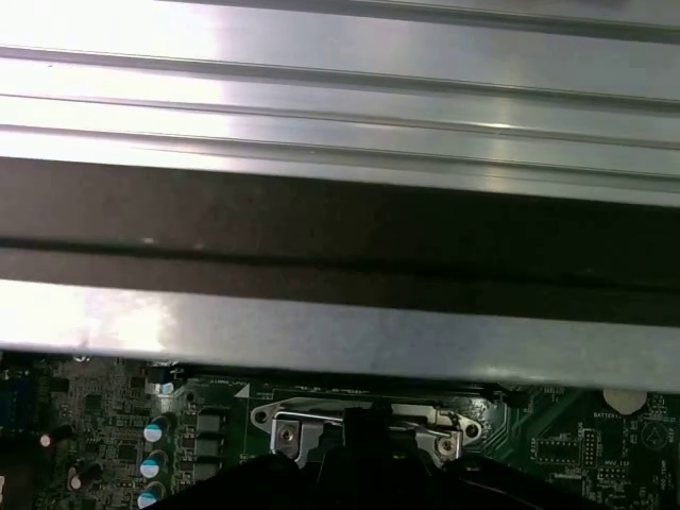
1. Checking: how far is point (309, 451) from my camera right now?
0.179 meters from the camera.
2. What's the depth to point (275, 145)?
It's 0.213 meters away.
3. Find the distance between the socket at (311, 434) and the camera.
I'd estimate 0.181 meters.
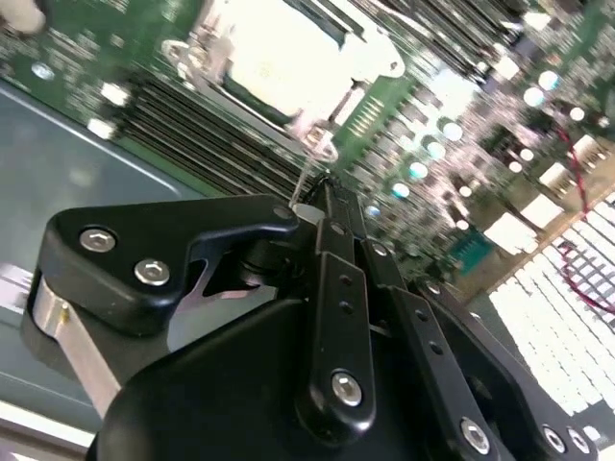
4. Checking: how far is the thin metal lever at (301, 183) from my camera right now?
0.224 meters from the camera.
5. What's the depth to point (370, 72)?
It's 0.189 meters away.
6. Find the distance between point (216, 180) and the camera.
I'd estimate 0.222 meters.
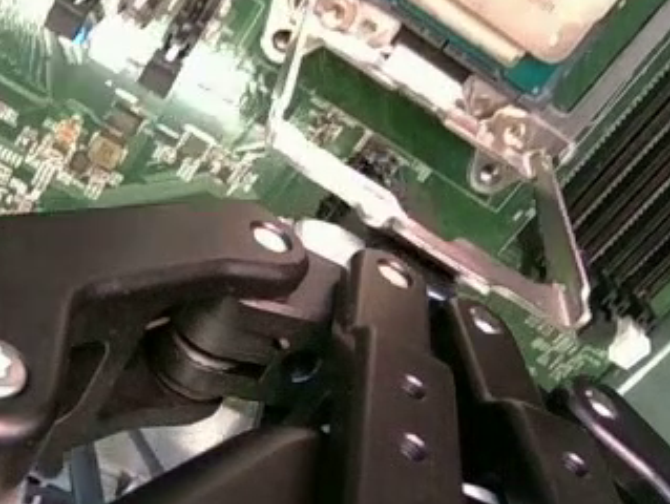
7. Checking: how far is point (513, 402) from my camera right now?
0.107 meters from the camera.
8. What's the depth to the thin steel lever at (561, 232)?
It's 0.188 meters away.
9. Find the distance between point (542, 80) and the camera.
I'd estimate 0.180 meters.
